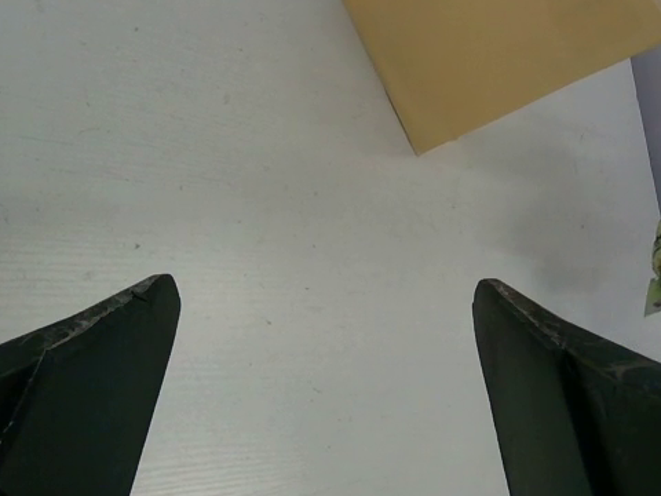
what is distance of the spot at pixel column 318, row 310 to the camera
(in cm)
Approximately 37.5 centimetres
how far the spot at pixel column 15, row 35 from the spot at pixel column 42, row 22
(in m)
Approximately 0.017 metres
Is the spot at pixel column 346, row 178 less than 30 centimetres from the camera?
Nope
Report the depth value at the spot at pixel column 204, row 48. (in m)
Approximately 0.361 metres
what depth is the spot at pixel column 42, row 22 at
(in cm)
Approximately 30.5 centimetres
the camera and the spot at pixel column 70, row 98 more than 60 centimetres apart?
Nope
